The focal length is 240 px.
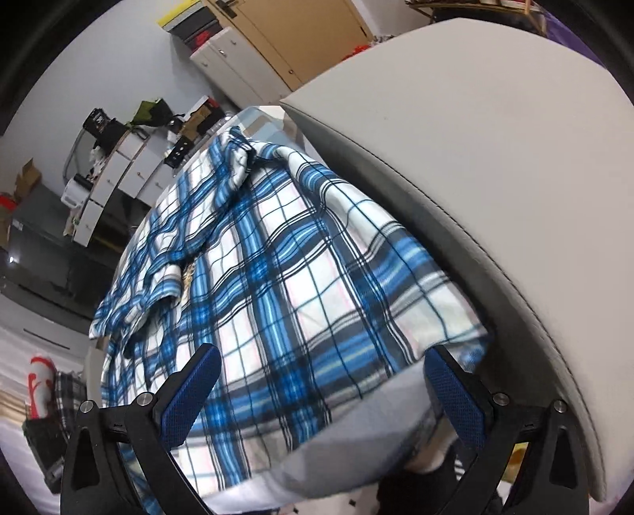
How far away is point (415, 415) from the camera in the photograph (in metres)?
0.10

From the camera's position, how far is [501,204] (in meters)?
0.07

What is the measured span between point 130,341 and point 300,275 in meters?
0.30

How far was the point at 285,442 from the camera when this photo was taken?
0.13m

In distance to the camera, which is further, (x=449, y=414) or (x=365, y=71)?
(x=365, y=71)

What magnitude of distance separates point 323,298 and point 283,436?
0.318ft

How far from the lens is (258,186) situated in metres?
0.24

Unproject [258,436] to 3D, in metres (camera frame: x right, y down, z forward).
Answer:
(-0.046, 0.112, 0.138)

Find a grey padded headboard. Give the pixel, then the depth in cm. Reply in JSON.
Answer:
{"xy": [495, 178], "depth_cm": 8.0}

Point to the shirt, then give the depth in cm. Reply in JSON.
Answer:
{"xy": [277, 277], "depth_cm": 18.6}

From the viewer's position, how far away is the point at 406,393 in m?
0.10

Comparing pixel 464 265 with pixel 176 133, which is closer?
pixel 464 265

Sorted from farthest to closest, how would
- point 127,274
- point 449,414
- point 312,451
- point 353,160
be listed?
point 127,274, point 353,160, point 312,451, point 449,414

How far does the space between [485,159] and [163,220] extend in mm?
397

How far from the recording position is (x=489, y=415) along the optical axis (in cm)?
5.3

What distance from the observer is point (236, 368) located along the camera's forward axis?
6.68 inches

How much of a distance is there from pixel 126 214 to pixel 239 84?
139.6cm

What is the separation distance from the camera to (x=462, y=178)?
0.288ft

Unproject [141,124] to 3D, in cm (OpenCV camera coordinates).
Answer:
(-116.3, -95.0, 99.3)
